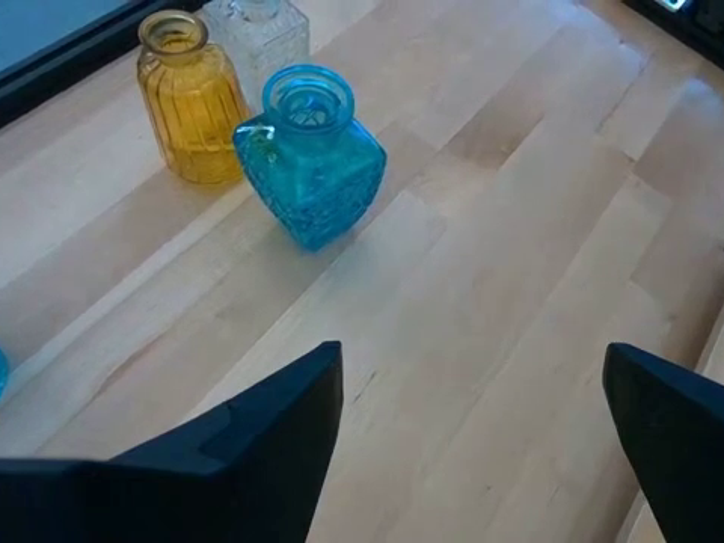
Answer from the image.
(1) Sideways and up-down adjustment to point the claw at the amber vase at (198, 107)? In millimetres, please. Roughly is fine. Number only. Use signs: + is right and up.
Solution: [-152, 51]
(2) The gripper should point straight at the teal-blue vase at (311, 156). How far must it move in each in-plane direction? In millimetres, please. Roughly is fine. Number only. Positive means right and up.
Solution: [-75, 26]
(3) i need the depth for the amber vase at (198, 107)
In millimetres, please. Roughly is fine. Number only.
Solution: 298
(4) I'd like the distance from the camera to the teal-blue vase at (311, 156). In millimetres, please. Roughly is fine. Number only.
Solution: 267
